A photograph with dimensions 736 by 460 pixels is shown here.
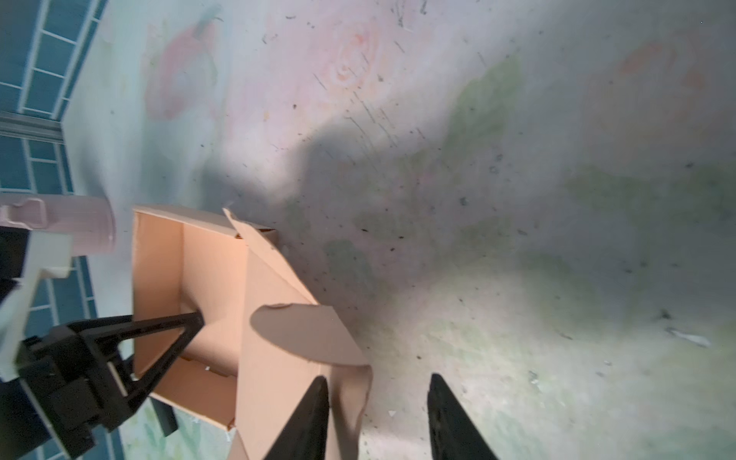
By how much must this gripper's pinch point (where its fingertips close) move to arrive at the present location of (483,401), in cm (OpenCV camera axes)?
(6.1, 3.4, 4.9)

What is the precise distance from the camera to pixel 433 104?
5.81 inches

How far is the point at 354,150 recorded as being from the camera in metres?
0.177

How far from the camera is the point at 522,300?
13.1 centimetres

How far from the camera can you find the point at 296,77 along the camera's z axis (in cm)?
20.0

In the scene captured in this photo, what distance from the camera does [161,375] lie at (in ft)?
0.688

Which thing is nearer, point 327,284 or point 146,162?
point 327,284

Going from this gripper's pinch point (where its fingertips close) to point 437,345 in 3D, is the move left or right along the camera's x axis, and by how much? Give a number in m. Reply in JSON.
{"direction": "right", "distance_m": 0.039}

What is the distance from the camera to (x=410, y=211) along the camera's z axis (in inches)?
6.26

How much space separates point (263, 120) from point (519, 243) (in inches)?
8.48

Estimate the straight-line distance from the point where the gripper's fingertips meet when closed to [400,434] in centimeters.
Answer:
10.7

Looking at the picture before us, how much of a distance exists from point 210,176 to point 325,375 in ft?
0.850

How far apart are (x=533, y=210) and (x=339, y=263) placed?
0.409 feet

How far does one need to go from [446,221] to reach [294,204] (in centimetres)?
12.3

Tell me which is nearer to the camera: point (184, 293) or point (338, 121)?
point (338, 121)

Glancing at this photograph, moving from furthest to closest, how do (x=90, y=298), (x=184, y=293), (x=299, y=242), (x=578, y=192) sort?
1. (x=90, y=298)
2. (x=184, y=293)
3. (x=299, y=242)
4. (x=578, y=192)

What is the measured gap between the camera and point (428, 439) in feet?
0.534

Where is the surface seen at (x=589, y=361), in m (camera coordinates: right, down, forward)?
(0.100, 0.052, 0.119)

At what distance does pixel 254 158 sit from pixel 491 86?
0.195 metres

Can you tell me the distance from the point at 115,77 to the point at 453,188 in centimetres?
53.9

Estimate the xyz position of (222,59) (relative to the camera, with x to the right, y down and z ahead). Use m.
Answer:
(-0.143, -0.160, 0.248)

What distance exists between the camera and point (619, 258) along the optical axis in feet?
0.364

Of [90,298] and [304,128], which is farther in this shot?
[90,298]

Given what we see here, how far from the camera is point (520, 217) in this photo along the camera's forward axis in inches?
5.09

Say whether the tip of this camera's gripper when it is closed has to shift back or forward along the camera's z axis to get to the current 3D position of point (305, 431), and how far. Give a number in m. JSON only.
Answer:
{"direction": "back", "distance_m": 0.026}

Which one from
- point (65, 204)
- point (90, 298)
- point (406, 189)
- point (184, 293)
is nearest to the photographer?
point (406, 189)

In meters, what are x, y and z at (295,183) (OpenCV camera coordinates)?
(-0.061, -0.041, 0.208)
